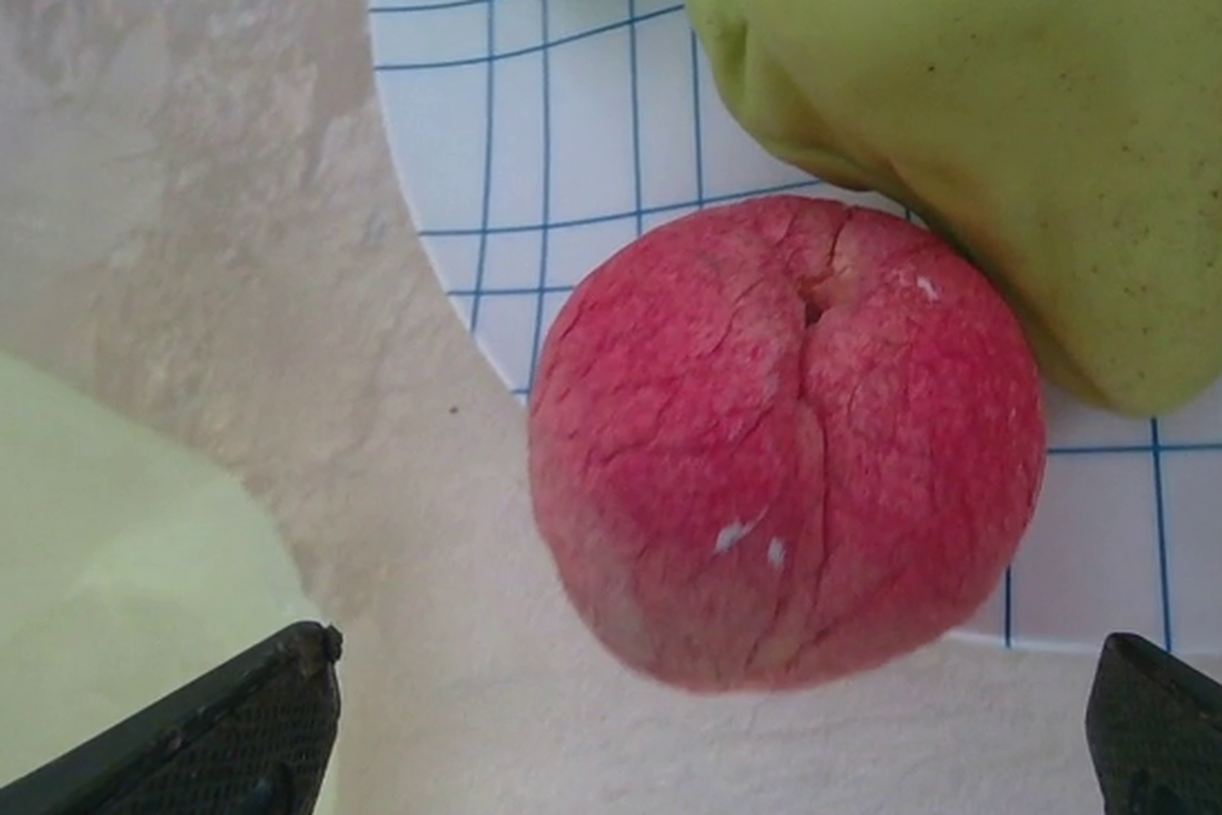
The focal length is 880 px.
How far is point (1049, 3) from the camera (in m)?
0.072
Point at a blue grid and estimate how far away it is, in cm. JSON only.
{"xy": [408, 12], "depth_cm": 17.7}
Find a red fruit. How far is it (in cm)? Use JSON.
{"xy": [789, 408], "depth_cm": 8.5}
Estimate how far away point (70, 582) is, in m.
0.239
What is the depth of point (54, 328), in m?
0.250
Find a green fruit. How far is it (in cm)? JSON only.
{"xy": [1027, 45], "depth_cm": 7.4}
